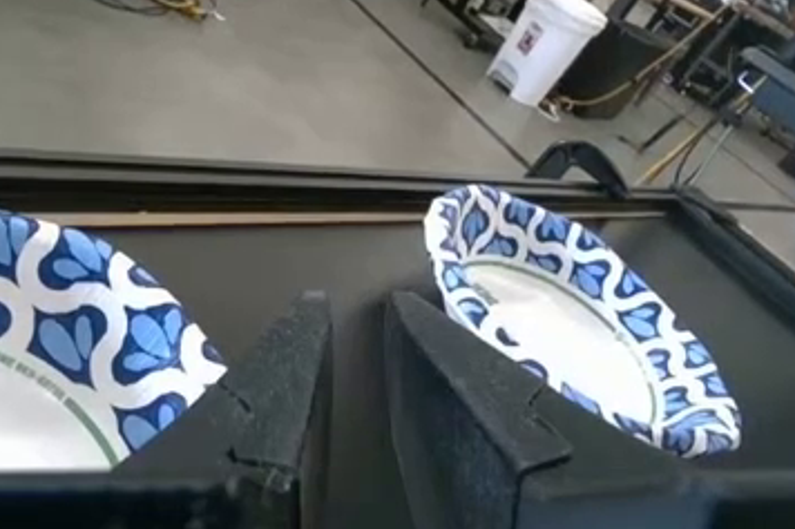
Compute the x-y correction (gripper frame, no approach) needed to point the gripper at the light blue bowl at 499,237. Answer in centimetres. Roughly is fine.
11 cm to the right, then 12 cm down.

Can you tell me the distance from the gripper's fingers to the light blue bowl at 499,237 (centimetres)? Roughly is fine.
35 cm.

